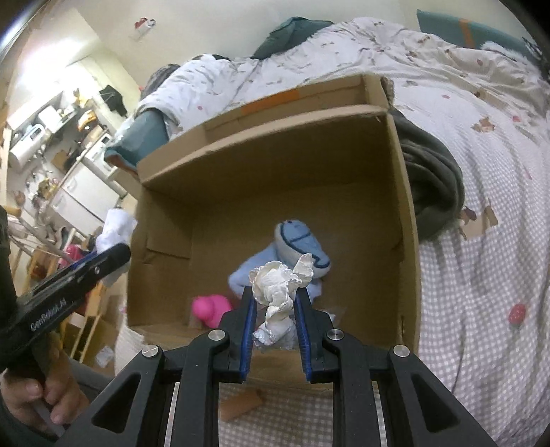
**Question:** How much distance separates the camera from the spot at pixel column 269, row 391 (cm)? Reply in plain English.
**Answer:** The camera is 17.1 cm from the spot at pixel column 269, row 391.

**Question:** Find the distance between the spot at pixel column 129, row 186 and the camera. (Unit: cm) Reply in plain English.
**Answer:** It's 87.0 cm away.

**Question:** Let me know the depth of the spot at pixel column 228, row 332. (Unit: cm) Reply in plain English.
**Answer:** The spot at pixel column 228, row 332 sits about 7.6 cm away.

**Question:** Tell me the distance from the viewpoint to the spot at pixel column 214, row 313. (Unit: cm) Reply in plain English.
**Answer:** About 23.1 cm from the camera.

**Question:** Is it more than 35 cm from the camera to the spot at pixel column 141, row 331? Answer yes or no.
**Answer:** no

**Question:** How far from the camera would you say the spot at pixel column 201, row 269 is (cm)? Reply in plain English.
**Answer:** Depth: 28.9 cm.

**Question:** Compute the norm of the vector from the spot at pixel column 129, row 186 to the spot at pixel column 201, row 269. (Unit: cm) Reply in plain English.
**Answer:** I get 86.8 cm.

